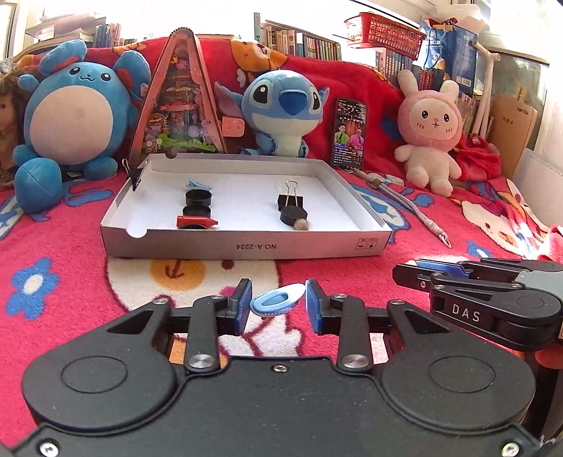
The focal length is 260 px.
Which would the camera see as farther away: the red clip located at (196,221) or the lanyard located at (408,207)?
That would be the lanyard.
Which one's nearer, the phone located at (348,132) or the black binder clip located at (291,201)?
Going with the black binder clip.
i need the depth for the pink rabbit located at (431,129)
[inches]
About 19.5 in.
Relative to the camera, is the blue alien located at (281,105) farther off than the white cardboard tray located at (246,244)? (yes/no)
yes
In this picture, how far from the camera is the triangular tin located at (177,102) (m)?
Somewhere near 0.375 m.
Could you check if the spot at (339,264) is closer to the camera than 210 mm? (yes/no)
no
